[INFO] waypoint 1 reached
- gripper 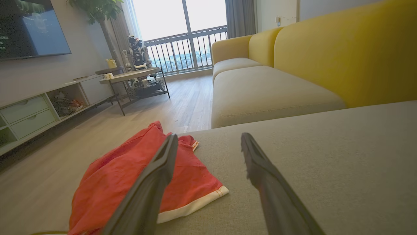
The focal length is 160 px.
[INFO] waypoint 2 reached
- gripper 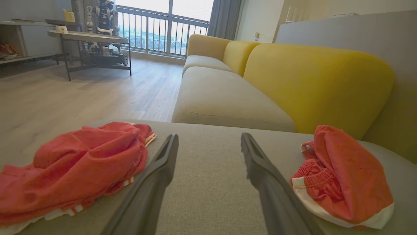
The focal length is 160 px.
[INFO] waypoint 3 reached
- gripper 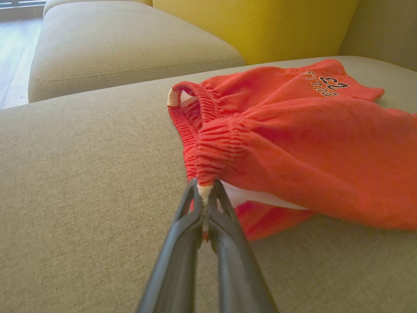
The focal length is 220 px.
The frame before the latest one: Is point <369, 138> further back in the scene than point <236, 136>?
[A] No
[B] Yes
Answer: [B]
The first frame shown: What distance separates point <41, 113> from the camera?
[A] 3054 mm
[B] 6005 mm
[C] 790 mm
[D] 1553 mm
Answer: [D]
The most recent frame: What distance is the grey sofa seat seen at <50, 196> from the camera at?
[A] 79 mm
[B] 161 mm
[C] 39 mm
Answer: [B]
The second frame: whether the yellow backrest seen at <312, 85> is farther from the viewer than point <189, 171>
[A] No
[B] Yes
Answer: [B]
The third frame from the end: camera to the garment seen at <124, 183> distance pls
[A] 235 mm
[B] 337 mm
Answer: [A]
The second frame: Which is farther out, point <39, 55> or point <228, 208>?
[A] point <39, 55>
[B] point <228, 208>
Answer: [A]
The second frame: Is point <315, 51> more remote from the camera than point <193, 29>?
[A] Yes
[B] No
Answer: [B]
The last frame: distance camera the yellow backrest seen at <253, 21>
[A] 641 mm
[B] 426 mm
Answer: [A]
